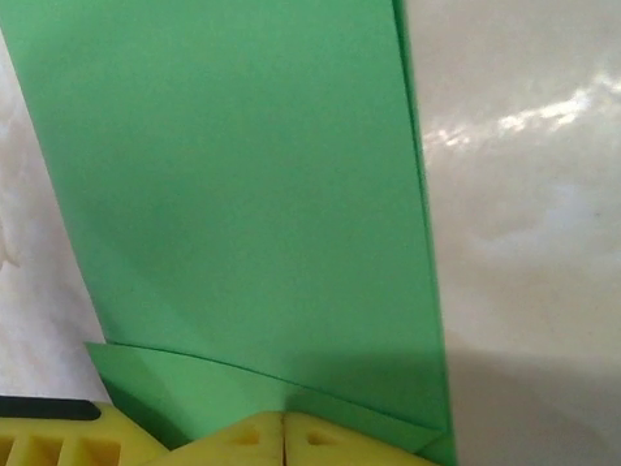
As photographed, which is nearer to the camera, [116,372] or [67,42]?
[67,42]

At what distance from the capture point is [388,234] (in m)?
0.066

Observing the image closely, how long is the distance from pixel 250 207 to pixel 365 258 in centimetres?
2.2

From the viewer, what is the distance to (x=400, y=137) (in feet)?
0.202

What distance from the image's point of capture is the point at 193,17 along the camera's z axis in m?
0.079

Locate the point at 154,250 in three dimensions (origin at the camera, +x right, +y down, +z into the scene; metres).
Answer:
(-0.033, 0.004, 0.107)

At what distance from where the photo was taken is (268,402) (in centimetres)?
9.4

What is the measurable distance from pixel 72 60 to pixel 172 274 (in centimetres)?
5.2

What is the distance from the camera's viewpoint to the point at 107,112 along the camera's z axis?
0.104 metres

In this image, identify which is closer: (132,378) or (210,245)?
(210,245)

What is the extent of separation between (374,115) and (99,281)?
0.097 meters

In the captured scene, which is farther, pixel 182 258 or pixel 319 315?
pixel 182 258

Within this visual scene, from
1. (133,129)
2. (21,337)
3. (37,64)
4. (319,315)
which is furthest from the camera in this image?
(21,337)

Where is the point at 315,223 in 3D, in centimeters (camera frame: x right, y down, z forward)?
(0.1, -0.1, 7.4)

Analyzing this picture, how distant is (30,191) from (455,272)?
0.134 metres

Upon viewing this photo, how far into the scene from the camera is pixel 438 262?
2.50 inches

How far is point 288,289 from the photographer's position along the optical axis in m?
0.082

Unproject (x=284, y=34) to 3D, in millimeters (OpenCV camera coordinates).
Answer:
(-4, -26, 68)

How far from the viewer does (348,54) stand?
6.3 centimetres

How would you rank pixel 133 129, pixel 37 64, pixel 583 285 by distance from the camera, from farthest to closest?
pixel 37 64
pixel 133 129
pixel 583 285

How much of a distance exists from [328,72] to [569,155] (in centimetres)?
3.0

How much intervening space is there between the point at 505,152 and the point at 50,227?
0.133 meters

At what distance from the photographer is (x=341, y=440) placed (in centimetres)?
7.8
